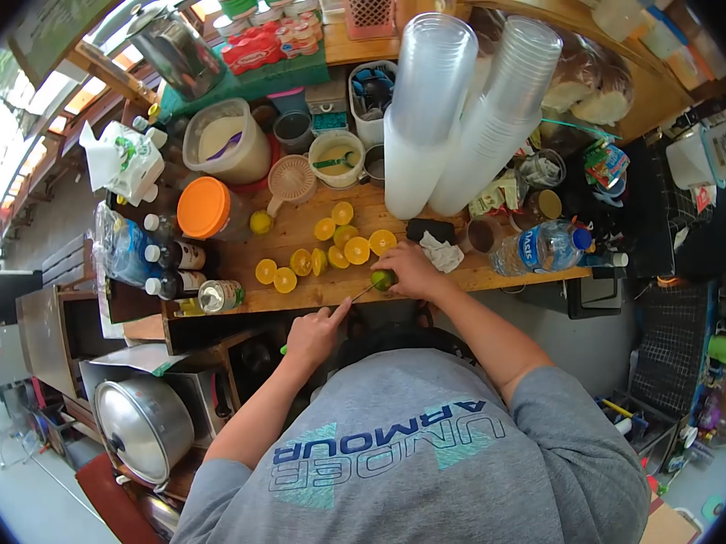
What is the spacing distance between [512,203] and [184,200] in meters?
0.676

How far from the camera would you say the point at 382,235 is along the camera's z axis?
606 millimetres

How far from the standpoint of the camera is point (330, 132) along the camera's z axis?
54.8 centimetres

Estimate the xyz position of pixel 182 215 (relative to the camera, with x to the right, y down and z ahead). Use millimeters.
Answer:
(-373, -120, 483)

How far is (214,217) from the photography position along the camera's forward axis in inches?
18.91

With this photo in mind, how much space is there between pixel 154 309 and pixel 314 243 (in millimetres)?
452

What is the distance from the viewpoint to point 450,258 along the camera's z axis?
0.585 m

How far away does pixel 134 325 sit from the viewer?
0.777 meters

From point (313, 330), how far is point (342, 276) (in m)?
0.194

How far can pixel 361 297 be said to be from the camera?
0.651 meters

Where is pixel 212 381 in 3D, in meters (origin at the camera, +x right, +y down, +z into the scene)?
(-0.465, 0.334, 0.724)

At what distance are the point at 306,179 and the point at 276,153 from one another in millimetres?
136

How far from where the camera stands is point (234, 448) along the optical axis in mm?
348

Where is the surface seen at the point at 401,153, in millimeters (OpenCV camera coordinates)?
(51, -154, 340)

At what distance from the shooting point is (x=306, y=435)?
275 millimetres

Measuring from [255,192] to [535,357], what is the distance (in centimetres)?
69.9

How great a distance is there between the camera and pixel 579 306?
2.758 feet

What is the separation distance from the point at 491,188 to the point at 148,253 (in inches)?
27.24
